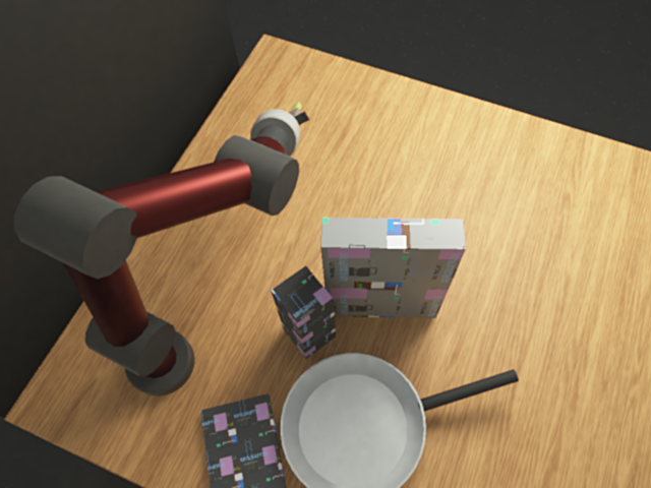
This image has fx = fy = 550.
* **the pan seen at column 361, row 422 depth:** 94.7 cm
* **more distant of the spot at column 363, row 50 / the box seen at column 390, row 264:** the spot at column 363, row 50
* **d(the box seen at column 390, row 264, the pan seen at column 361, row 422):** 30.4 cm
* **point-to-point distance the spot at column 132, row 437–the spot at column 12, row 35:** 67.2 cm
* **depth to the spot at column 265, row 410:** 95.2 cm
